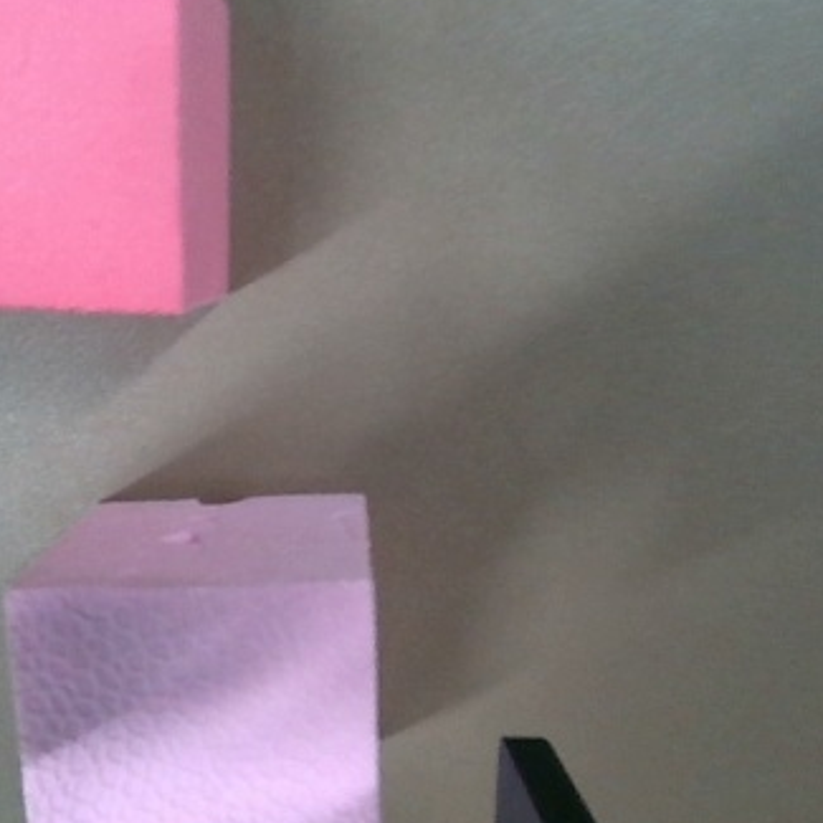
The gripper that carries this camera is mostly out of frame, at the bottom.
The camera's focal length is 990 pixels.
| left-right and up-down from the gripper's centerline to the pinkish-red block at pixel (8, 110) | 3.0 centimetres left, 11.0 centimetres up |
